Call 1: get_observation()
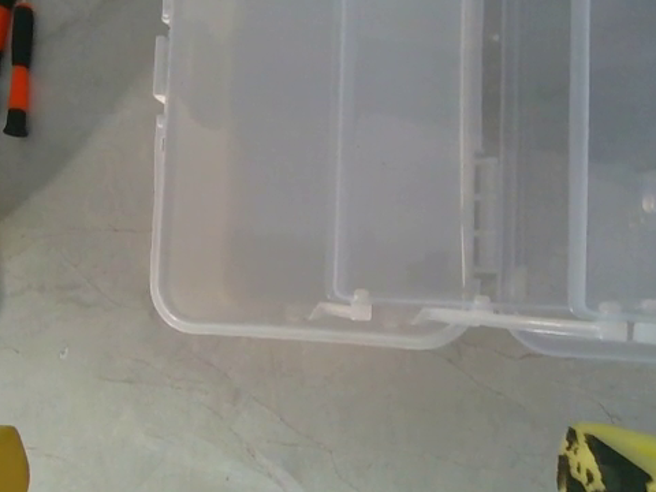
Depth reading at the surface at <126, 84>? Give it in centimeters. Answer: The surface at <126, 84> is at a depth of 35.2cm.
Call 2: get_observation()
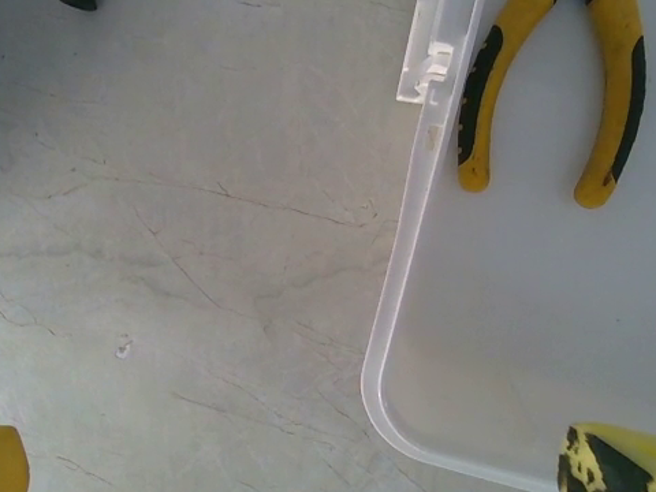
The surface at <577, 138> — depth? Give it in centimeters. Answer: In this image, the depth of the surface at <577, 138> is roughly 20.9cm.
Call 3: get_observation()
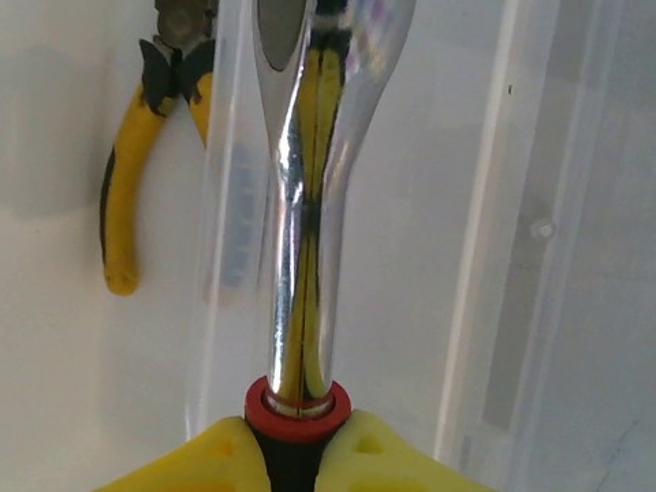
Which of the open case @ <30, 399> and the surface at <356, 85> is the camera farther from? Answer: Measured from the camera, the farther of the open case @ <30, 399> and the surface at <356, 85> is the open case @ <30, 399>.
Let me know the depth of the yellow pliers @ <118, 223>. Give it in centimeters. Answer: The camera depth at the yellow pliers @ <118, 223> is 20.1cm.
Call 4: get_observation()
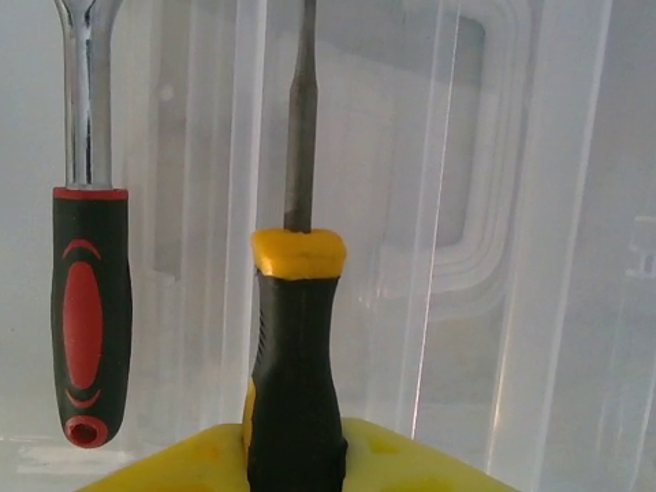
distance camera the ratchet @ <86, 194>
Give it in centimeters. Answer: Seen from the camera, the ratchet @ <86, 194> lies at a depth of 12.1cm.
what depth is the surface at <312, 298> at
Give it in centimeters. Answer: The distance between the lens and the surface at <312, 298> is 7.5cm.
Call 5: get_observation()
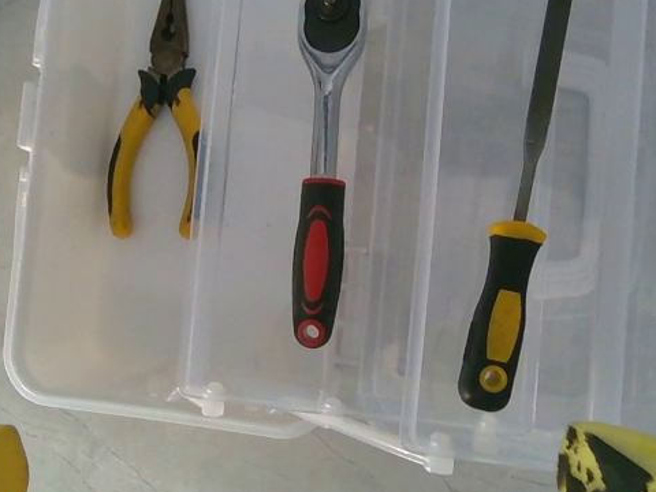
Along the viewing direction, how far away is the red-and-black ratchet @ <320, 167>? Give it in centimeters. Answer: The red-and-black ratchet @ <320, 167> is at a depth of 21.6cm.
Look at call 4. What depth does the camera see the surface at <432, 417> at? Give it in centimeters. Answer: Measured from the camera, the surface at <432, 417> is 24.2cm away.
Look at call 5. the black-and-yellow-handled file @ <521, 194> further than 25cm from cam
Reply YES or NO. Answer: NO.
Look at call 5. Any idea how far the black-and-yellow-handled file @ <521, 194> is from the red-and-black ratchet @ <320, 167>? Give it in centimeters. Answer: Between the black-and-yellow-handled file @ <521, 194> and the red-and-black ratchet @ <320, 167>, the distance is 7.6cm.
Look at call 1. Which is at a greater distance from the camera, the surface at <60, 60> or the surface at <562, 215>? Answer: Out of the surface at <60, 60> and the surface at <562, 215>, the one further from the camera is the surface at <60, 60>.
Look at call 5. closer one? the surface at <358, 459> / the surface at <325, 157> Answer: In the depth comparison of the surface at <358, 459> and the surface at <325, 157>, the closer one is the surface at <325, 157>.
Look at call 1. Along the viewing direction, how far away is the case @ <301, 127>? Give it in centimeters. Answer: The range from the camera to the case @ <301, 127> is 32.2cm.
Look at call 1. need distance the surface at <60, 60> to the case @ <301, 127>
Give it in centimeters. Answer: The vector from the surface at <60, 60> to the case @ <301, 127> has a length of 18.8cm.
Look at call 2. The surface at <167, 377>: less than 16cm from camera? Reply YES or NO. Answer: NO.
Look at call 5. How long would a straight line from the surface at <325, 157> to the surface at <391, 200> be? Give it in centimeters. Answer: Taking depth into account, the surface at <325, 157> and the surface at <391, 200> are 9.1cm apart.
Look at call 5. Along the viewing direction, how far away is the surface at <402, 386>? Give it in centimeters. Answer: The camera is separated from the surface at <402, 386> by 29.3cm.
